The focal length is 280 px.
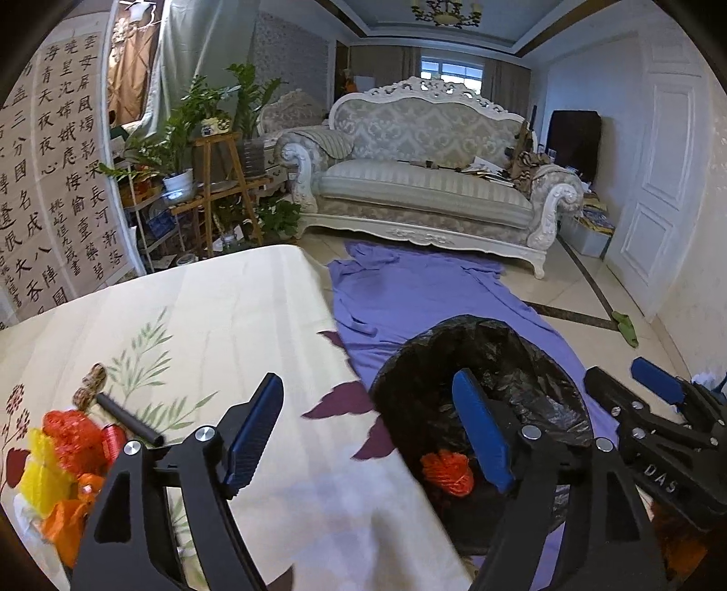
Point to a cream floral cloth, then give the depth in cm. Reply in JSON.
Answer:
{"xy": [205, 328], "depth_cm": 23.6}

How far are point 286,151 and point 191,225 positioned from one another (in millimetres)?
718

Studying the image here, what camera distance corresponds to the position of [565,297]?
139.2 centimetres

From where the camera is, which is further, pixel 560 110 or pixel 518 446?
pixel 560 110

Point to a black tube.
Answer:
(130, 421)

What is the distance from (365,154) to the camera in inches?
74.75

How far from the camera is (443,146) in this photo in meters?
1.75

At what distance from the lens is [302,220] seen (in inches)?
66.26

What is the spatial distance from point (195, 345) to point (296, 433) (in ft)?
0.44

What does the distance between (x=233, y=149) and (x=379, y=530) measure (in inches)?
55.08

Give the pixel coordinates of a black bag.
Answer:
[536, 346]

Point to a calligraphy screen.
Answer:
(55,191)

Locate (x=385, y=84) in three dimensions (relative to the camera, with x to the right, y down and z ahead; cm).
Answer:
(33.8, -417.6, 403.5)

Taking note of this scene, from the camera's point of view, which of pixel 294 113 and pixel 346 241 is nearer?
pixel 346 241

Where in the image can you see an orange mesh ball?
(448, 471)

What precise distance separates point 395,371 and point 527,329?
1.11 m

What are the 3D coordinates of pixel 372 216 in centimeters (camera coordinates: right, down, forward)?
(3.1, -52.7, 158.5)

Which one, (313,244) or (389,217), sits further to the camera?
(313,244)

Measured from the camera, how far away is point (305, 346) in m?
0.23

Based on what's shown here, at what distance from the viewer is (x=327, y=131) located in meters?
1.74

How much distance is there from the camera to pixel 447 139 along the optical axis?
1.72 meters

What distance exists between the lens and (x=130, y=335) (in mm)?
219
